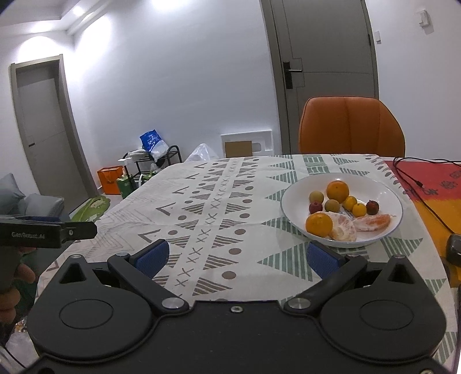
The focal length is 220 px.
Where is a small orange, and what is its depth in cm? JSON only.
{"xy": [319, 223], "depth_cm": 27.7}
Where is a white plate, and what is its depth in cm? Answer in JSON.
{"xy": [365, 188], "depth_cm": 35.2}
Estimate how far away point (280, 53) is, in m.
1.449
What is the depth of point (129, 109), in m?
1.981
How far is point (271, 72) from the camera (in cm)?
154.3
